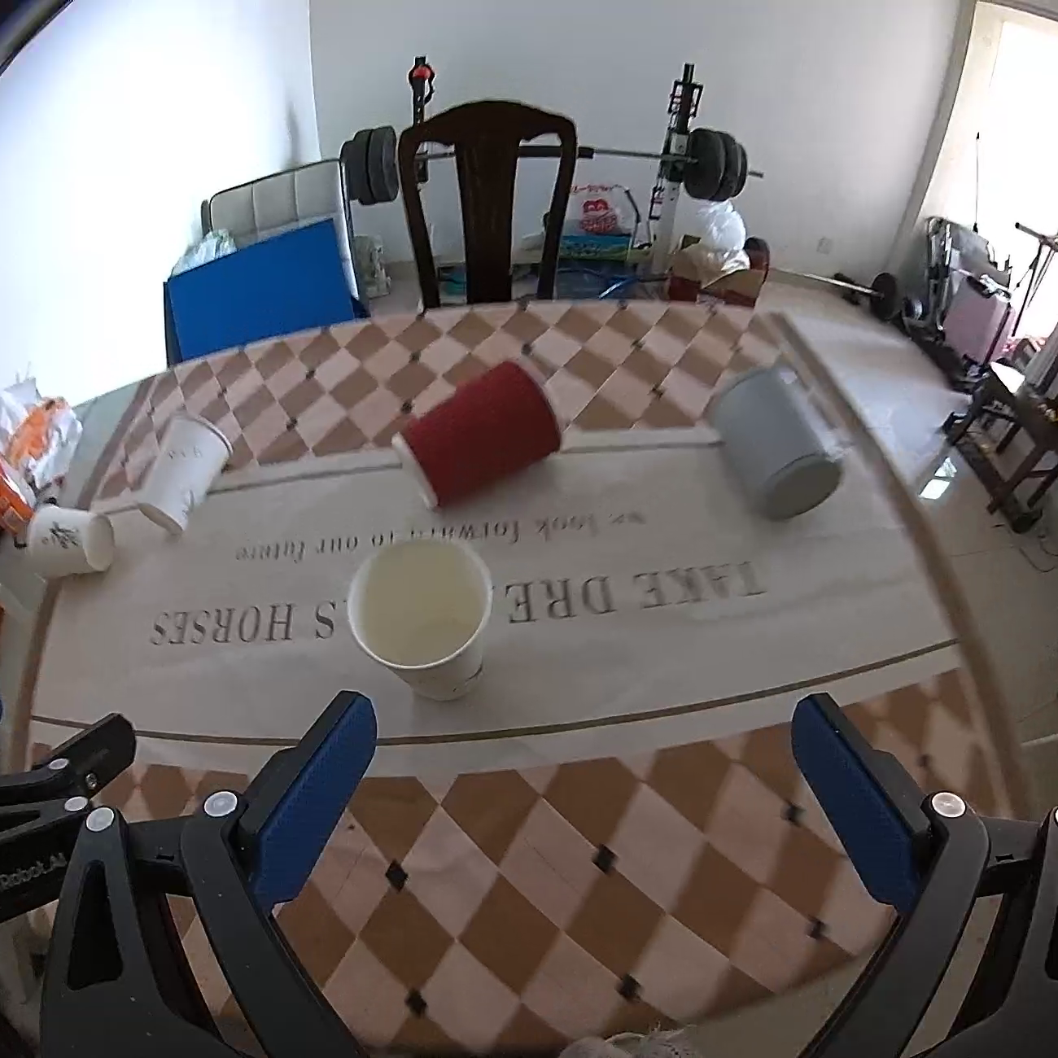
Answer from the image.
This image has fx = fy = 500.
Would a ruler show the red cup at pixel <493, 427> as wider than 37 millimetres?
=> Yes.
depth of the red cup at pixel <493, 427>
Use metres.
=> 0.337 metres.
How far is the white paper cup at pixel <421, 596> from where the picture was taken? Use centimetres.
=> 25.5 centimetres.
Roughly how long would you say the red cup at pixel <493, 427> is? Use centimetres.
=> 10.7 centimetres.
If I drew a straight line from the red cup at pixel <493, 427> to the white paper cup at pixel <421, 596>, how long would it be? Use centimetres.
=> 13.9 centimetres.
